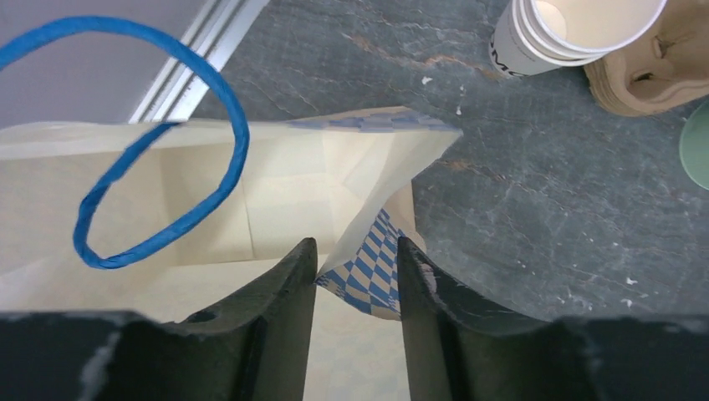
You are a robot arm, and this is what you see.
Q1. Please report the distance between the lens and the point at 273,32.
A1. 38.3 cm

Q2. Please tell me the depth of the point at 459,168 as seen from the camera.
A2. 39.1 cm

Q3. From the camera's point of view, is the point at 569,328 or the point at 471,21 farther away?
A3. The point at 471,21

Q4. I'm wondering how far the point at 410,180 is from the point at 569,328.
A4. 36.1 cm

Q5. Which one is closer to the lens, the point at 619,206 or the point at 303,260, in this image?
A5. The point at 303,260

